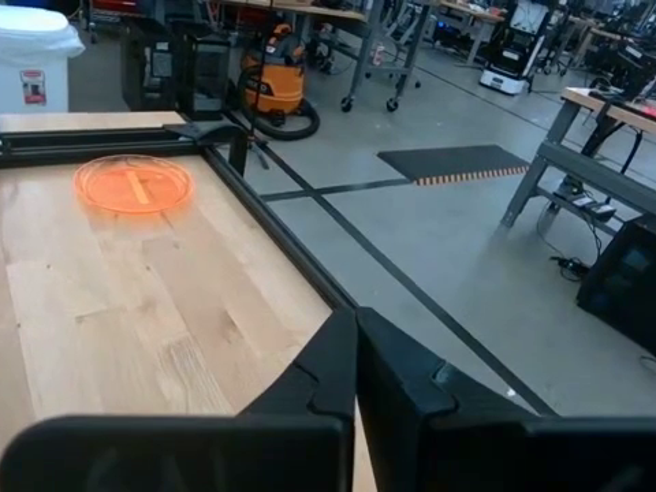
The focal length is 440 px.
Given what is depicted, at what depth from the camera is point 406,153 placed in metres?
2.962

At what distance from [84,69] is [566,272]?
3090 millimetres

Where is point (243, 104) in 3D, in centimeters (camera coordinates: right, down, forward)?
(-52.1, -87.3, 270.0)

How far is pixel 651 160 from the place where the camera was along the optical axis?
12.189 feet

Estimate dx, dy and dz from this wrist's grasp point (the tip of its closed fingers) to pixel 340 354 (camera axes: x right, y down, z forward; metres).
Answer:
(-0.003, 0.000, -0.032)

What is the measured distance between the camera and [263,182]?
2.240m

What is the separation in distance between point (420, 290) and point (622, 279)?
0.862 metres

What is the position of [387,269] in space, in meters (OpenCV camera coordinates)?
(0.249, 0.101, 1.883)

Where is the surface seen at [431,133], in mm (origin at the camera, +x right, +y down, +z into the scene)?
(778, -856, 3387)

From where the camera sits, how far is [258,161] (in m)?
2.415

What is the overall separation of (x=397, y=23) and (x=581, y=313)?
2828 mm

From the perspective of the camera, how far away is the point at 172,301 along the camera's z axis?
43.9 cm

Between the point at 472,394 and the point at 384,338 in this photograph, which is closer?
the point at 472,394

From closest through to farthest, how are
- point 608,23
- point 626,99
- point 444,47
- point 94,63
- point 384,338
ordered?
point 384,338 < point 626,99 < point 94,63 < point 608,23 < point 444,47

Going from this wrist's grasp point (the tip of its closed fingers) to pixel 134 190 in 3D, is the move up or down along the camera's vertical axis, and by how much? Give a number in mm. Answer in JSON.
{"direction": "up", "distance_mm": 92}

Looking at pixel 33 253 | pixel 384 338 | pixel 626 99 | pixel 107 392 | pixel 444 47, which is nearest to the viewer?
pixel 384 338

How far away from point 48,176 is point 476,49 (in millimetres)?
5653

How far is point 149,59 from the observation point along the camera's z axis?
7.599 feet

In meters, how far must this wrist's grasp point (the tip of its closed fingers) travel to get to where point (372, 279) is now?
1.713

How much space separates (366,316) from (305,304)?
0.386 meters

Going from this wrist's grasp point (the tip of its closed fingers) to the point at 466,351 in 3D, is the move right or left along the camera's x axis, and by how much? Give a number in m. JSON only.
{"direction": "right", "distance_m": 0.491}

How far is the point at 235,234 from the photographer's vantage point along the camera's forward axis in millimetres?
554

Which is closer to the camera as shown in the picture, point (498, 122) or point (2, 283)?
point (2, 283)

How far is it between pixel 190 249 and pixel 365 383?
17.87 inches

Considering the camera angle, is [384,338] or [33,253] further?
[33,253]

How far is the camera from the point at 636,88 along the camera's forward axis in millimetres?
2172

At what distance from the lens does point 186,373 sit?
377mm
